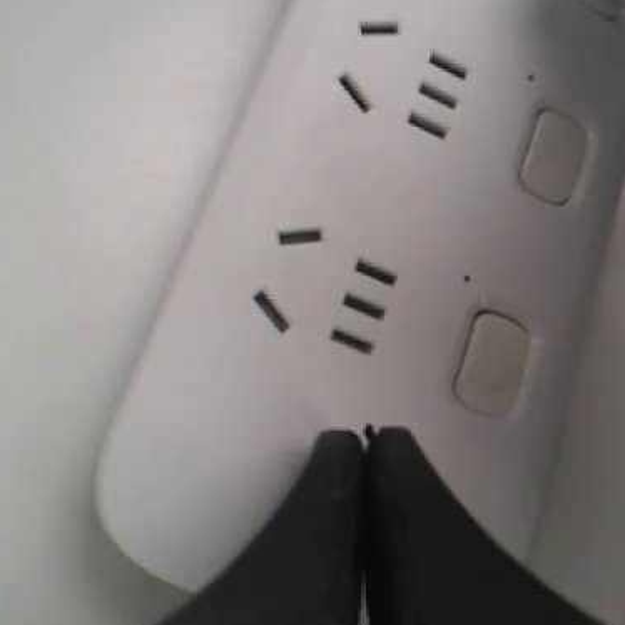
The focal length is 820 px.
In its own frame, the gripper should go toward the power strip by 4 mm to the right and 27 mm up.
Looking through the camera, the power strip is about 147 mm away.
